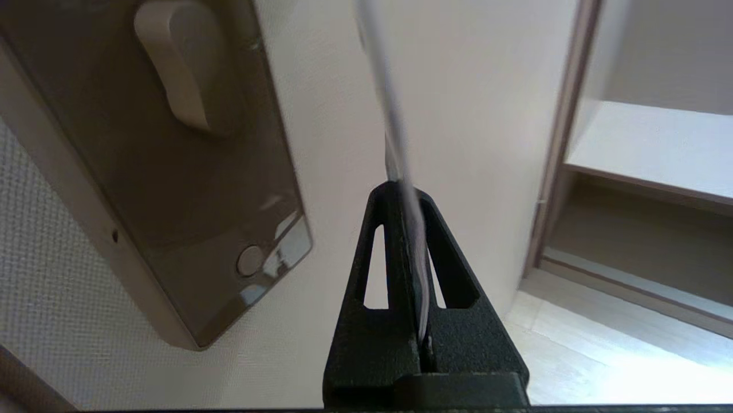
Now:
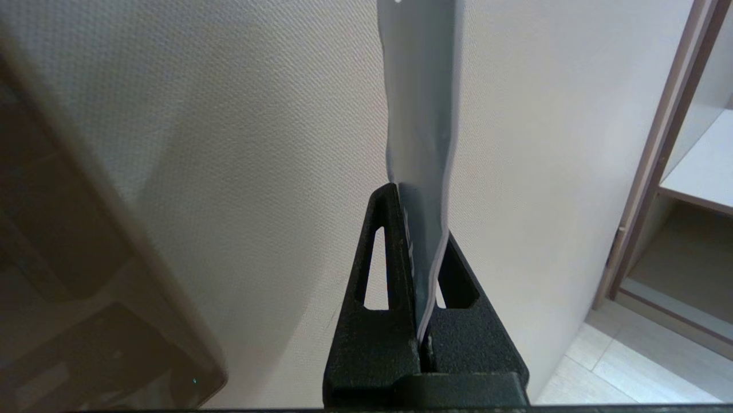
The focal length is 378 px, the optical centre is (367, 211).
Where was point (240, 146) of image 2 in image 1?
[302, 93]
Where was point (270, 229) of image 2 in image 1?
[318, 170]
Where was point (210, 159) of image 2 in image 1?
[283, 102]
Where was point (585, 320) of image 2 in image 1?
[519, 288]
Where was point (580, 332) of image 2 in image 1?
[516, 299]
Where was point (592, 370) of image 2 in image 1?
[530, 329]
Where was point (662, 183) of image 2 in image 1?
[567, 161]
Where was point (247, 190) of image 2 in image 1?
[305, 133]
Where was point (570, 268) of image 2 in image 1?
[508, 235]
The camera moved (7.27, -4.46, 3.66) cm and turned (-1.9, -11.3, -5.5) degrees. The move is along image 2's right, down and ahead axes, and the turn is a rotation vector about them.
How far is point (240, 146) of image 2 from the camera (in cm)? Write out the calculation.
Match in image 1: (302, 93)
Lens distortion: small
Without the rotation = (302, 93) rotated by (1.9, 11.3, 5.5) degrees = (389, 78)
Disparity in x = 389 - 240 = 149 px
Pixels from centre = 389 - 367 = 22 px
Depth = (focal length * move right - pixels from centre * move ahead) / disparity = (378 * 7.27 - 22 * 3.66) / 149 = (2748.06 - 80.52) / 149 = 2667.54 / 149 = 17.9 cm
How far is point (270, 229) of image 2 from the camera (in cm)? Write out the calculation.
Match in image 1: (318, 170)
Lens distortion: small
Without the rotation = (318, 170) rotated by (1.9, 11.3, 5.5) degrees = (397, 157)
Disparity in x = 397 - 270 = 127 px
Pixels from centre = 397 - 367 = 30 px
Depth = (focal length * move right - pixels from centre * move ahead) / disparity = (378 * 7.27 - 30 * 3.66) / 127 = (2748.06 - 109.8) / 127 = 2638.26 / 127 = 20.8 cm
